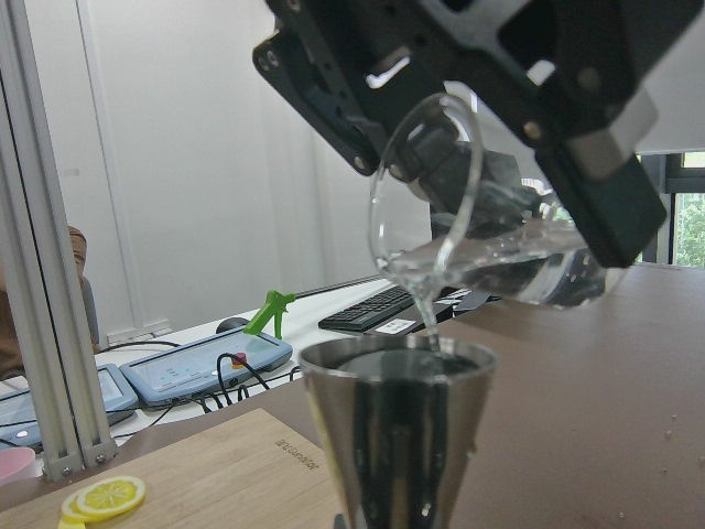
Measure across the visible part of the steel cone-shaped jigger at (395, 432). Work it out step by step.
Physical size ≈ 3.5 cm
Edge pixels: (320, 432), (475, 432)
Size in the image = 475 − 320 = 155 px
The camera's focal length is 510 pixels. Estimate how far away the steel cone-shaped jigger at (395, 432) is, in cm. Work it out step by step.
Depth = focal length × physical size / size in the image = 510 × 3.5 / 155 = 11.5 cm
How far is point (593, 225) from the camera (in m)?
0.14
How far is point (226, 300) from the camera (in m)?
2.77
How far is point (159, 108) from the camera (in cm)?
244.9
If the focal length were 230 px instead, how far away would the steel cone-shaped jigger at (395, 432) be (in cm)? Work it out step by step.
Depth = focal length × physical size / size in the image = 230 × 3.5 / 155 = 5.2 cm
